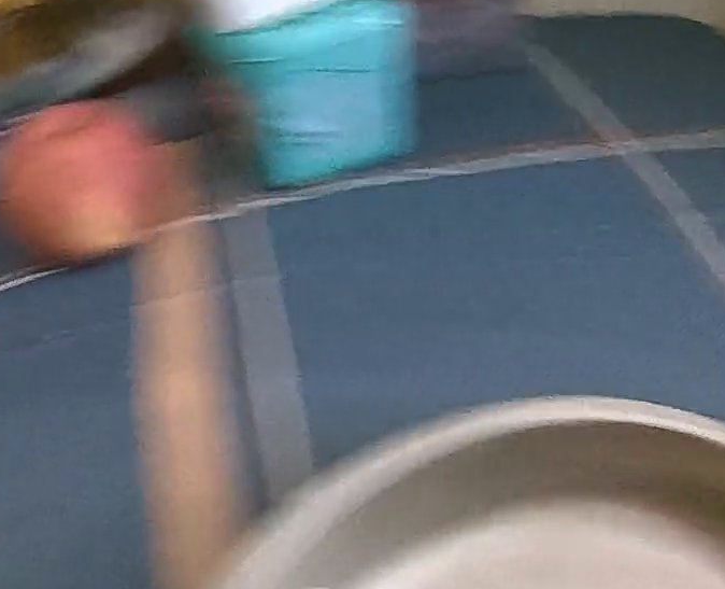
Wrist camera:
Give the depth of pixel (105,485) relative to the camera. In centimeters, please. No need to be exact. 21
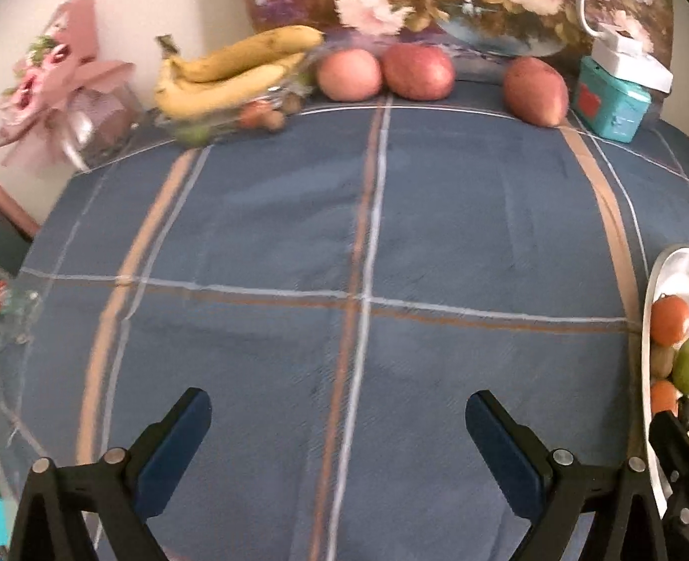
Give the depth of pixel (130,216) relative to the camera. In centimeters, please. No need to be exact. 29
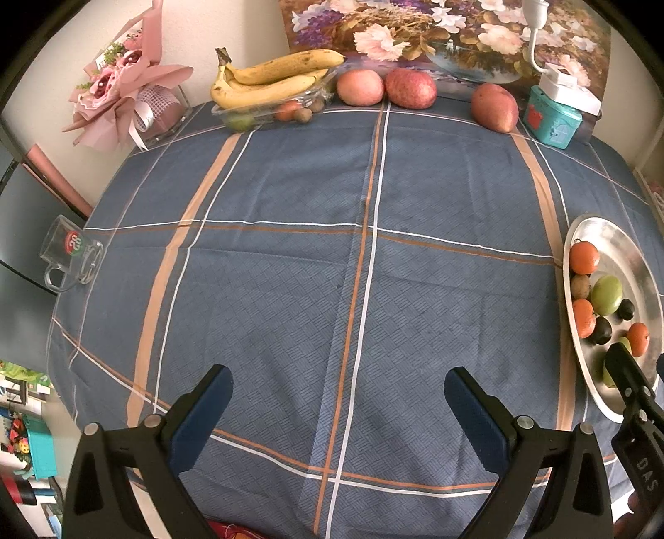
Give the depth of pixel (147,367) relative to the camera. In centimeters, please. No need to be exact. 22
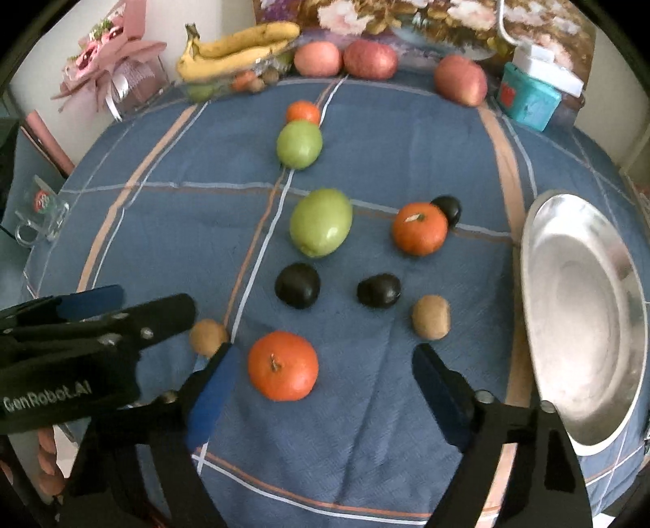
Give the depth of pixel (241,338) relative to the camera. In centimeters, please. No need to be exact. 16
